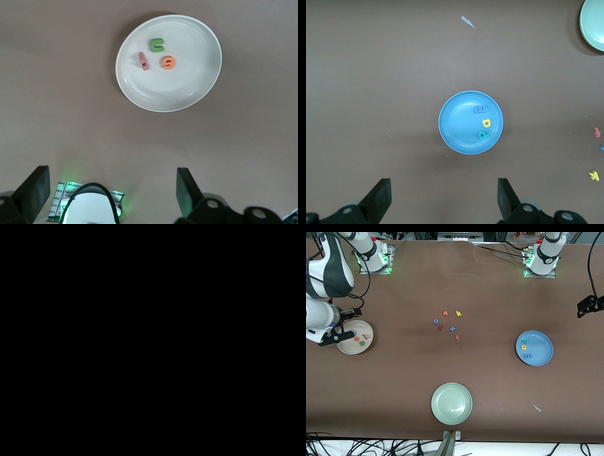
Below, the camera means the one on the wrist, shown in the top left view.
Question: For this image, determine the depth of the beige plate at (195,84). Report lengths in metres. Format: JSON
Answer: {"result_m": 0.444}

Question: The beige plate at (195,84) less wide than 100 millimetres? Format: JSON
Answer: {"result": false}

